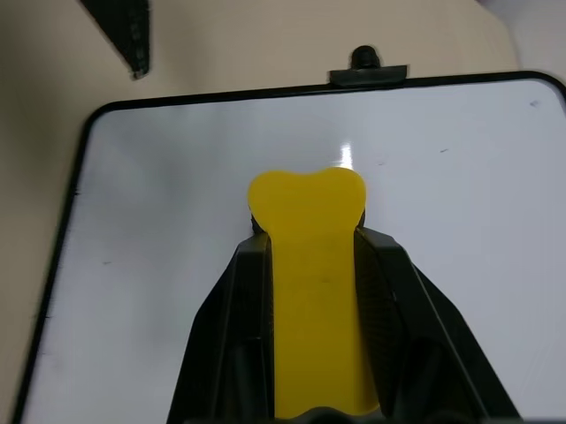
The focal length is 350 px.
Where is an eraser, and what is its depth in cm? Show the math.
Location: (310, 265)
Opposite edges: (306, 173), (318, 406)
Size in pixels = sqrt((318 - 306)**2 + (406 - 173)**2) = 233 px
Real size ~ 6.3 cm
Distance from the camera = focal length * real size / size in pixels = 350 * 6.3 / 233 = 9.5 cm
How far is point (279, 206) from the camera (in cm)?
10.2
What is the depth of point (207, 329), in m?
0.064
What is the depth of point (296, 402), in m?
0.079
